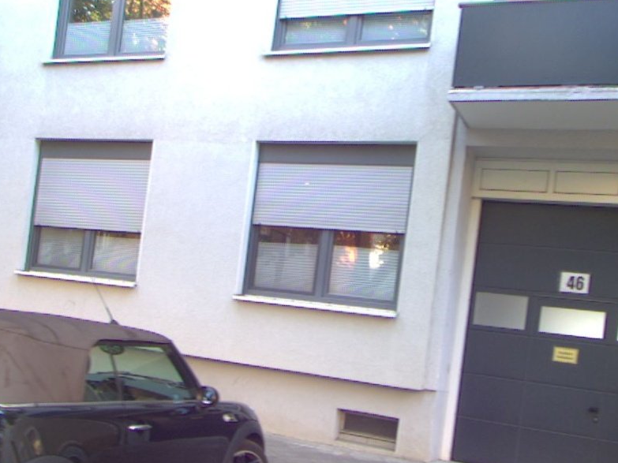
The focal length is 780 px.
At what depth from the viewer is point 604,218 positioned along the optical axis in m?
8.82

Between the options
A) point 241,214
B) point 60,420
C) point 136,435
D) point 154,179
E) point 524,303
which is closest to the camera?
point 60,420

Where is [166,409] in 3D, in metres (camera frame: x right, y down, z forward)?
(-0.90, 1.08, 4.82)

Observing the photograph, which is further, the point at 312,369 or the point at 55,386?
the point at 312,369

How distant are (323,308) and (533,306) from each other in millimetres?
2434

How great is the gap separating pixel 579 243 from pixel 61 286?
22.8 feet

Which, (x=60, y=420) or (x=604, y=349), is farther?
(x=604, y=349)

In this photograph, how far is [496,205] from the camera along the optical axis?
9.34m

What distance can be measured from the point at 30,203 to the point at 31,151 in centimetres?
74

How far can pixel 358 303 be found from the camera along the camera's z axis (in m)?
9.23

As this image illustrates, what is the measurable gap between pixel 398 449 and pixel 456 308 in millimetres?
1720

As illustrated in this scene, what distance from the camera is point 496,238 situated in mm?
9285

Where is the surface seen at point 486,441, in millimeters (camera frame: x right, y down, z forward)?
(2087, 2356, 8913)

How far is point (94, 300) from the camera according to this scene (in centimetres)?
1074

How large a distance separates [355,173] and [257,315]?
2048 millimetres

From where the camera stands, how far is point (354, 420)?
9.16 meters

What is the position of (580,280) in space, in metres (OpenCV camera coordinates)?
(3.05, 0.53, 8.80)

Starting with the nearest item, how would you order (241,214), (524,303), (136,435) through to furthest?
(136,435), (524,303), (241,214)

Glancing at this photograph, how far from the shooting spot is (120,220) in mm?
10885

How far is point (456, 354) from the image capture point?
915 centimetres

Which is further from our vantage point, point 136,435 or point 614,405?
point 614,405

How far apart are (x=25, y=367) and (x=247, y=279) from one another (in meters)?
5.97

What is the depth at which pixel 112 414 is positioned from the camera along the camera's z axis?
441cm
